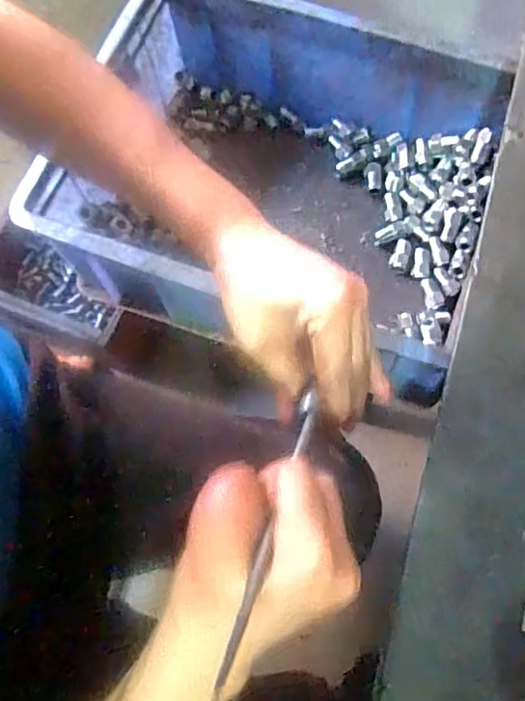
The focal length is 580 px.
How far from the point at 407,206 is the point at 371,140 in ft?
0.287

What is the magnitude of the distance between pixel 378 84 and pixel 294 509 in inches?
19.50

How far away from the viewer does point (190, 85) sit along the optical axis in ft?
2.176

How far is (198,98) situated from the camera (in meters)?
0.668

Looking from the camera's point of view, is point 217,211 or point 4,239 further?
point 4,239

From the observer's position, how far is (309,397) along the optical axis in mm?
317

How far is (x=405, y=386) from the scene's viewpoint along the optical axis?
535mm

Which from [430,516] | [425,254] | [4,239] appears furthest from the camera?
[4,239]

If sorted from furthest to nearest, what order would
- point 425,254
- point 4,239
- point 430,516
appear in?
point 4,239 > point 425,254 > point 430,516

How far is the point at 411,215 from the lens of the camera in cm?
60.1

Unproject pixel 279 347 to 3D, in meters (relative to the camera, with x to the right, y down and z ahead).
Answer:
(0.012, -0.002, 0.315)

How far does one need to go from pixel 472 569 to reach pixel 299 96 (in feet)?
1.729

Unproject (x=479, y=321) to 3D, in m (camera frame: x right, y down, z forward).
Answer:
(0.138, -0.019, 0.355)

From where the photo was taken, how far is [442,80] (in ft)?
1.820

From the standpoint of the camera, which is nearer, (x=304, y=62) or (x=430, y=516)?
(x=430, y=516)

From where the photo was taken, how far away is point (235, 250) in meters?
0.316

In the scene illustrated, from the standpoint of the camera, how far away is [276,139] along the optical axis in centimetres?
66.8

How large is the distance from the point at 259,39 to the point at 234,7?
3.7 cm

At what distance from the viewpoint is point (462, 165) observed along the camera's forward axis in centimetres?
57.6

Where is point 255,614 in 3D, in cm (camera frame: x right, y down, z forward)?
(-0.1, 10.8, 23.4)

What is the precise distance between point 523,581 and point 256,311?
0.201 meters
